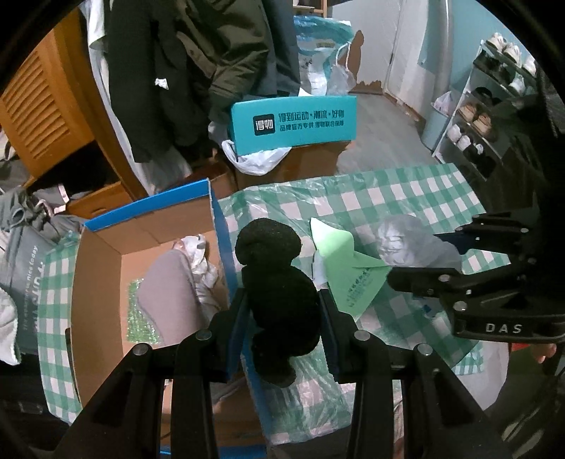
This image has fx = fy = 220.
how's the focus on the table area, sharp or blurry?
Mostly sharp
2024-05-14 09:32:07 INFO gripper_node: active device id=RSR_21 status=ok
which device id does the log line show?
The log line shows device id RSR_21.
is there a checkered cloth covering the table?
Yes, a green and white checkered cloth covers the table.
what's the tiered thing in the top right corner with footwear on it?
A shoe rack
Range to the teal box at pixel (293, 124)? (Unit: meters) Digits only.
0.489
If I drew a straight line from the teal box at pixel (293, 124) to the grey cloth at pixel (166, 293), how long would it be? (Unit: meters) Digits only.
0.469
